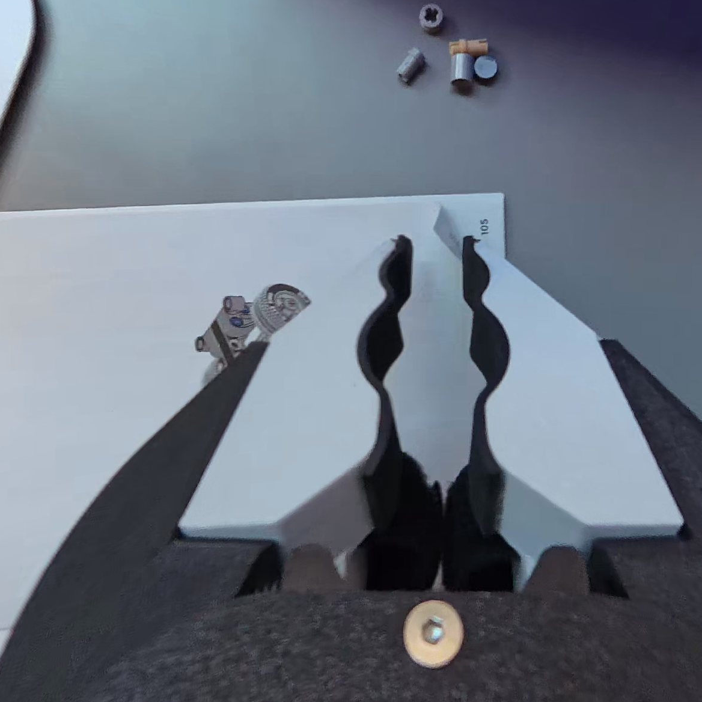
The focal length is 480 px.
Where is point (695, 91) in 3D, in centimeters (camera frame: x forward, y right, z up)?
(13.2, 11.4, 8.5)

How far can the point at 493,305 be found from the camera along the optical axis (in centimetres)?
10.1

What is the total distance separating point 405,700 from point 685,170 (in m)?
0.165

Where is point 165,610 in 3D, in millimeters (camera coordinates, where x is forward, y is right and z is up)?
(64, -19, -29)

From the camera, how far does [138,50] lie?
0.550 ft

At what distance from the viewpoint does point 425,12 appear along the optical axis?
14.3cm

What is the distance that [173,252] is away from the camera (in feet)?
0.574

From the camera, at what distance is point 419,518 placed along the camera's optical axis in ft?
0.553

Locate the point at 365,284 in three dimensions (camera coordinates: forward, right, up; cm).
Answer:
(11.3, 0.5, 1.6)

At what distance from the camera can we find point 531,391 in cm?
8.1

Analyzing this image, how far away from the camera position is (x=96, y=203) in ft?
0.587

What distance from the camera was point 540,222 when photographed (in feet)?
0.491

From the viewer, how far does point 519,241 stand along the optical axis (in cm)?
15.2
